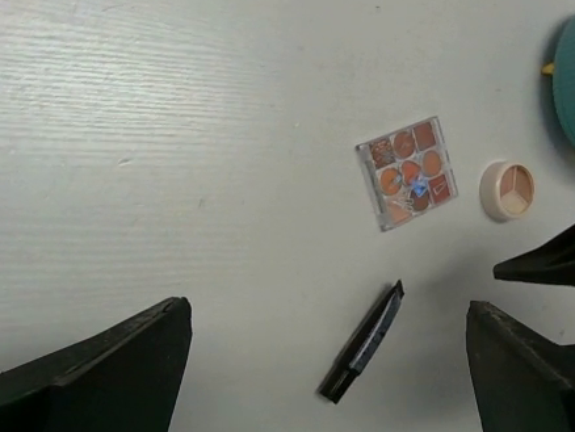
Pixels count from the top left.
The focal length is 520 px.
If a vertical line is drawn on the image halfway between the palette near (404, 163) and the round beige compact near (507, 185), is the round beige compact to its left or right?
Right
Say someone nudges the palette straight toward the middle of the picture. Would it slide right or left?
Left
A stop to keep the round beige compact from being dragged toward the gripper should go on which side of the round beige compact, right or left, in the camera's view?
Left
